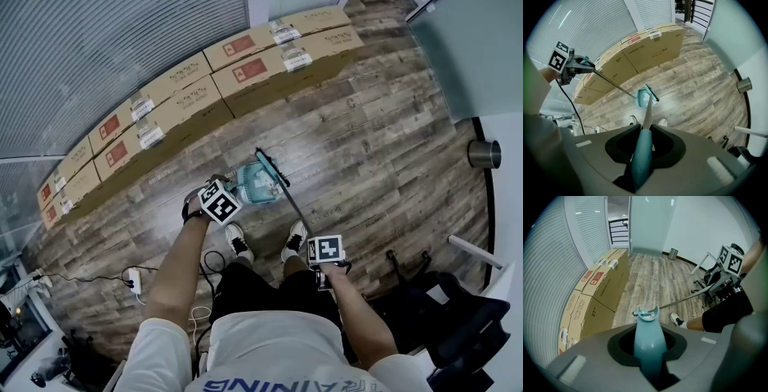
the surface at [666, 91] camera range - 0.71m
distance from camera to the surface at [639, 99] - 0.74m
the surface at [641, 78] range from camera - 0.83m
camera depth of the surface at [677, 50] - 0.59m
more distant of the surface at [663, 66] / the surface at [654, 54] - the surface at [663, 66]
